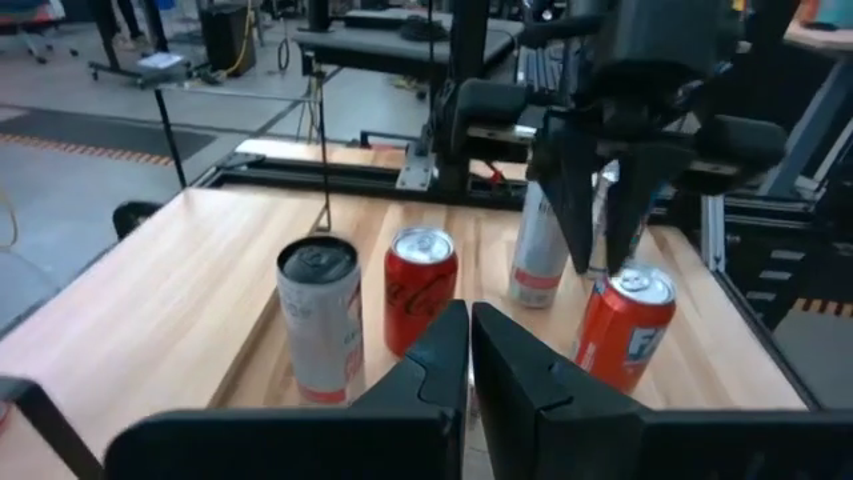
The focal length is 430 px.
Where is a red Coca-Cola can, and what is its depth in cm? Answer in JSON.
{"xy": [421, 264], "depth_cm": 35.5}
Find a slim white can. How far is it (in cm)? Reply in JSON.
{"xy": [317, 268], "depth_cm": 29.1}
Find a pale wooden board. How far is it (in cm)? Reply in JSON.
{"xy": [128, 348], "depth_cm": 35.7}
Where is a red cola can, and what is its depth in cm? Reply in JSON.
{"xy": [629, 312], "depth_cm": 34.2}
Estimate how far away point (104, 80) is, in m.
3.786
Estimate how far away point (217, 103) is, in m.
3.521
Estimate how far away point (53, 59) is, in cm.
416.6
